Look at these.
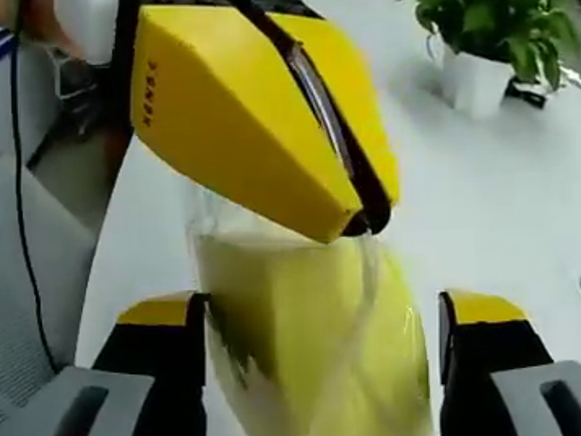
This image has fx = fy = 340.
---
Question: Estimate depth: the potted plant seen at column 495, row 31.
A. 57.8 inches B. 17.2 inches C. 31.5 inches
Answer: B

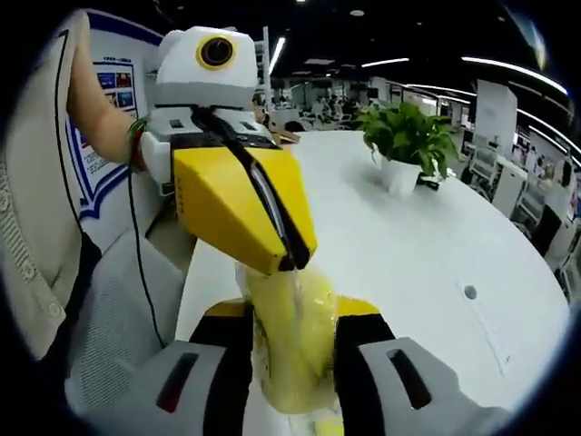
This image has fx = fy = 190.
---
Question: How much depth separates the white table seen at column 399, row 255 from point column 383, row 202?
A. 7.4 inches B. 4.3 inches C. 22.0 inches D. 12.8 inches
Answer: A

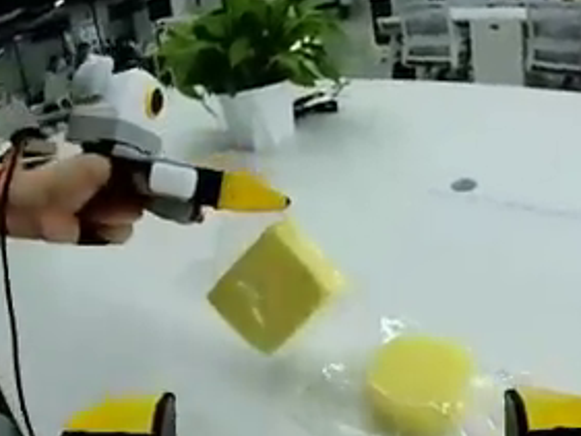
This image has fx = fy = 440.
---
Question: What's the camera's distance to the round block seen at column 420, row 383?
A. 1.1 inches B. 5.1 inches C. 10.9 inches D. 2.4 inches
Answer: C

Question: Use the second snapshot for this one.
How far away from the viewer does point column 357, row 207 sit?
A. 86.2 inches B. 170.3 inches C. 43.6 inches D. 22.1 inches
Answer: D

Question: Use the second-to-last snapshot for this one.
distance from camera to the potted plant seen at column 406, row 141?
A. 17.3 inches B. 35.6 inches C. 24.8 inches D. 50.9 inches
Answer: A

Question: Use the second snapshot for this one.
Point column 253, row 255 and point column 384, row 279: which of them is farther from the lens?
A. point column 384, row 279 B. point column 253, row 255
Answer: A

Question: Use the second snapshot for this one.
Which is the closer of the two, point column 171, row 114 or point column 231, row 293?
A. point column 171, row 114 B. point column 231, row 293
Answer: A

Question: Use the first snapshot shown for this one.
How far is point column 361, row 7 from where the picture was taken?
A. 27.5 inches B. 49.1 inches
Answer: B

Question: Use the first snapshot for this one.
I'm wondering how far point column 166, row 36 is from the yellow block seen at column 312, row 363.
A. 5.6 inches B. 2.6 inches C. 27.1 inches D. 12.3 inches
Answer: B

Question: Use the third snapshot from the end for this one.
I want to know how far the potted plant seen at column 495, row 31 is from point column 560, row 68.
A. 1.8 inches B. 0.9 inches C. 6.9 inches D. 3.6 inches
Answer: C

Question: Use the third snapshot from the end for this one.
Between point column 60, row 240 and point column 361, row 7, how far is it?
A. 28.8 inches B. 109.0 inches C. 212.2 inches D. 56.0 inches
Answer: D

